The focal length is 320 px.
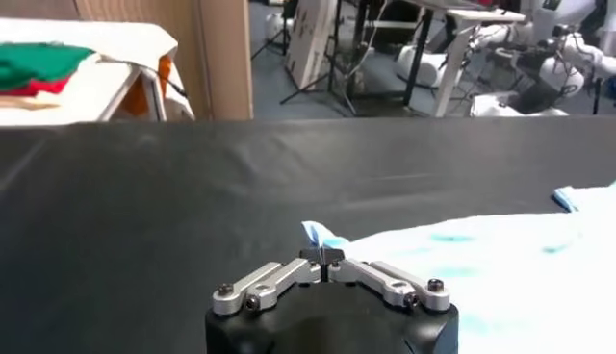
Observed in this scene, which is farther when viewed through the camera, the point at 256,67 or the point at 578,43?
the point at 256,67

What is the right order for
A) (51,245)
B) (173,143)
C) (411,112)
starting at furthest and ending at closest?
(411,112) > (173,143) > (51,245)

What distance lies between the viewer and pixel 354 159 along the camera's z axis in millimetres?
415

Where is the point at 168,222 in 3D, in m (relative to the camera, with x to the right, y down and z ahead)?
(-0.137, 0.044, 0.309)

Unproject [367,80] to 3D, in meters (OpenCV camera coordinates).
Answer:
(0.540, -0.895, 2.897)

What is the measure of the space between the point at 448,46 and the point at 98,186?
3.13m

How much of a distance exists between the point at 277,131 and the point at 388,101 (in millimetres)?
2223

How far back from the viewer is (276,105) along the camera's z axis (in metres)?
2.36

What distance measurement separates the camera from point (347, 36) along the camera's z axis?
2460mm

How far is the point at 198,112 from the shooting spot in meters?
1.86

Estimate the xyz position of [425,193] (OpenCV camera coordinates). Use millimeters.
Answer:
(138, 19, 370)

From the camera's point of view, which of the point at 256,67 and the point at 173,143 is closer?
the point at 173,143

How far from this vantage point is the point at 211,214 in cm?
32.2

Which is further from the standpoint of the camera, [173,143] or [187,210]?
[173,143]

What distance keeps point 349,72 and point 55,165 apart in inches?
79.90

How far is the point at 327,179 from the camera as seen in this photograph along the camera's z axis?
0.38 meters

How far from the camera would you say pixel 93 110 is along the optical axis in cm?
50.0

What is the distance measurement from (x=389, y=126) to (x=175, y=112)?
2.637 ft

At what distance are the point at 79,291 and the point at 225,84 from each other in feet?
4.74

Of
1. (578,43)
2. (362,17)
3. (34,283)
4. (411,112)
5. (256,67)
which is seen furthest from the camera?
(256,67)

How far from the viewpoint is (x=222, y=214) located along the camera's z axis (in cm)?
32.2

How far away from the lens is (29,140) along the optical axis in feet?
1.30

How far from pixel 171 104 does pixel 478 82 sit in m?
3.00
